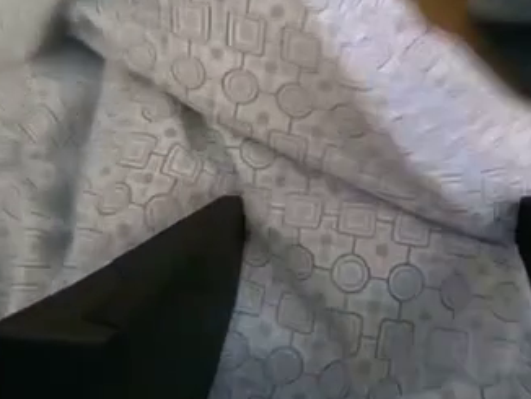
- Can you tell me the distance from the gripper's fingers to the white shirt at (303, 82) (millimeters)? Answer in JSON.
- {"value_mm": 34}
